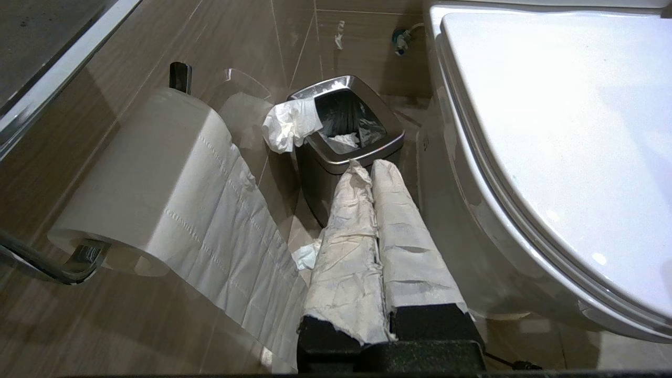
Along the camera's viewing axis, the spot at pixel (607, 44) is 19.3 inches out.
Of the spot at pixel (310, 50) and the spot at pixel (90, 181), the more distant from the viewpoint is the spot at pixel (310, 50).
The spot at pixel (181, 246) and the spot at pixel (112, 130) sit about 4.7 inches from each other.
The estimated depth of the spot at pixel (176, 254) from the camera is 7.4 inches.
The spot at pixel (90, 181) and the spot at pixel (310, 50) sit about 32.2 inches from each other.
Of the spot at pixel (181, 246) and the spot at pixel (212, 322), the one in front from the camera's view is the spot at pixel (181, 246).
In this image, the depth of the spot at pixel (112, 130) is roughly 9.6 inches.
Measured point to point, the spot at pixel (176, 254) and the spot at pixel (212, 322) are 12.4 inches apart.
